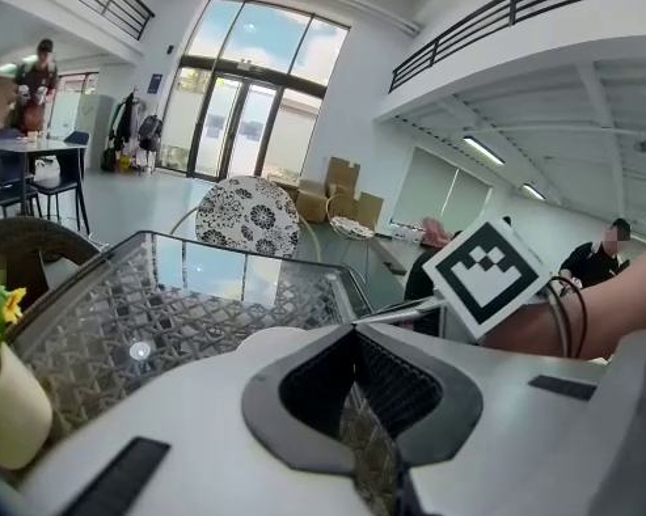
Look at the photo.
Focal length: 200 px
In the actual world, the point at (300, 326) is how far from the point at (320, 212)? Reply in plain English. Straight-line distance, the point at (300, 326) to the point at (320, 212): 3.01 metres.
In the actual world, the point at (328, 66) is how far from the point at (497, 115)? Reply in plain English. Straight-line distance, the point at (328, 66) to the point at (497, 115): 3.38 metres.
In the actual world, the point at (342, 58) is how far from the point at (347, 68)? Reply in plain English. Straight-line distance, the point at (342, 58) to the point at (347, 68): 0.25 metres.
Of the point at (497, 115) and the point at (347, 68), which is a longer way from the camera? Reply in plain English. Given the point at (497, 115) and the point at (347, 68), the farther one from the lens is the point at (347, 68).
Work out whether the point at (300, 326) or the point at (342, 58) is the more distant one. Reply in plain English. Of the point at (300, 326) and the point at (342, 58), the more distant from the viewpoint is the point at (342, 58).
